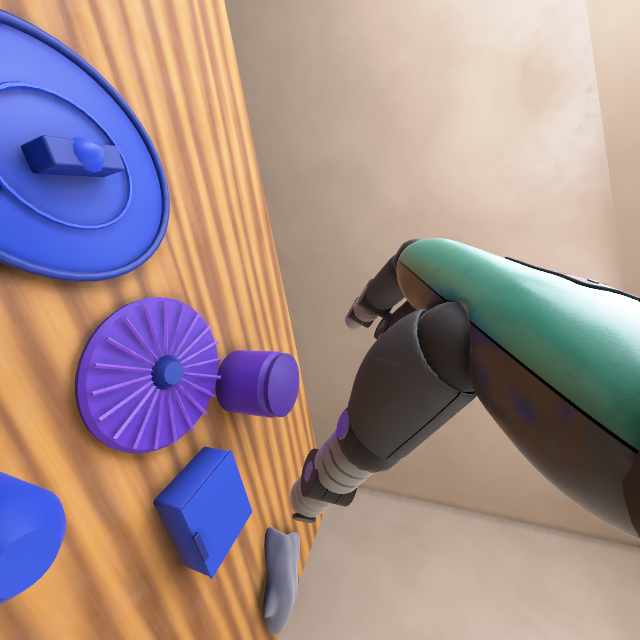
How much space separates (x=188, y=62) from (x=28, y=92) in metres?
0.324

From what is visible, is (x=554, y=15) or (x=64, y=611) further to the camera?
(x=554, y=15)

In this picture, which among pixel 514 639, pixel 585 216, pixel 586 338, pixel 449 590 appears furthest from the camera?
pixel 449 590

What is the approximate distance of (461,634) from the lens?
123.8 centimetres

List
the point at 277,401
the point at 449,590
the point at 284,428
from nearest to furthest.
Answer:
the point at 277,401
the point at 284,428
the point at 449,590

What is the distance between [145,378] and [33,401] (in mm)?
119

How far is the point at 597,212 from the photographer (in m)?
1.014

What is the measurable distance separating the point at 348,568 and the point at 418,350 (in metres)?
1.949

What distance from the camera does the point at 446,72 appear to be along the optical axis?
1019mm

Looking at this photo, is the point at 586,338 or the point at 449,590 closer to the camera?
the point at 586,338

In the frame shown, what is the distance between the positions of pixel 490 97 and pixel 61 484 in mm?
1478

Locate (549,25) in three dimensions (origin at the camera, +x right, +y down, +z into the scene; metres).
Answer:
(0.710, -0.911, 0.893)

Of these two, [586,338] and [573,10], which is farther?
[573,10]

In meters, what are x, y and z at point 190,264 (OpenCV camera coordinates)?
(-0.238, -0.102, 0.530)

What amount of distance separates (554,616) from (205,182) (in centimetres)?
209.4

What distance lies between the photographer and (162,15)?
1.586 feet

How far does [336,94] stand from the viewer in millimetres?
1162

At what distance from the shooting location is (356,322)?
243mm

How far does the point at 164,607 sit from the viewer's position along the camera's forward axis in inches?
18.54

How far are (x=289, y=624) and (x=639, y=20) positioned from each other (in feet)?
8.467

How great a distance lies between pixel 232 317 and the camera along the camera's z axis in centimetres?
63.4

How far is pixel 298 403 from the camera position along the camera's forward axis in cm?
91.8

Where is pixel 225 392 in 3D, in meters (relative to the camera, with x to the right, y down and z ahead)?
(-0.188, 0.144, 0.574)
